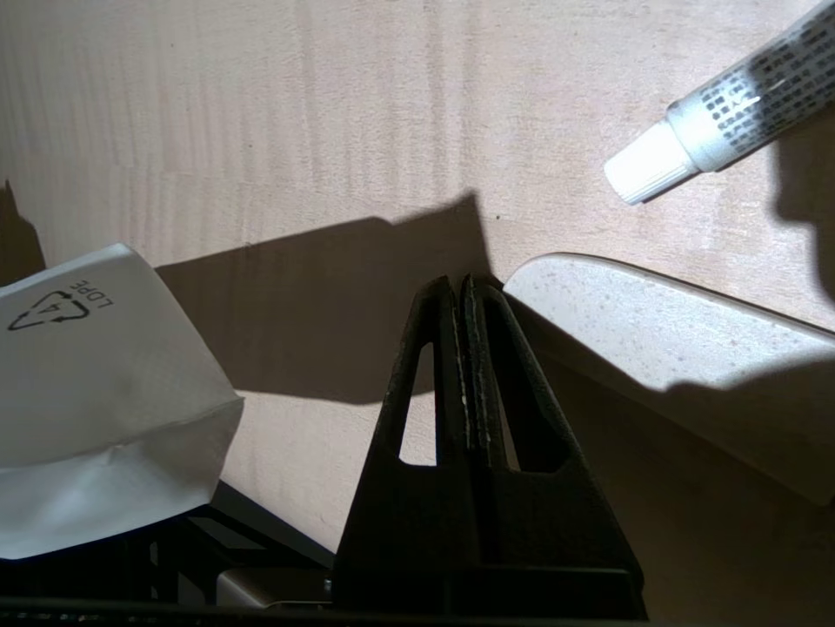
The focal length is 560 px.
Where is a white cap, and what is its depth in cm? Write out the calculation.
Pixel: (652, 164)
Endpoints: (615, 189), (680, 145)
Apparent span = √((680 − 615)² + (189 − 145)²) = 78 px
Actual span ≈ 1.2 cm
Distance = focal length × actual span ÷ apparent span = 560 × 1.2 ÷ 78 = 8.6 cm
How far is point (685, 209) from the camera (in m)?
0.09
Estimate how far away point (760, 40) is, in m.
0.08
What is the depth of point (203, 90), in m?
0.17
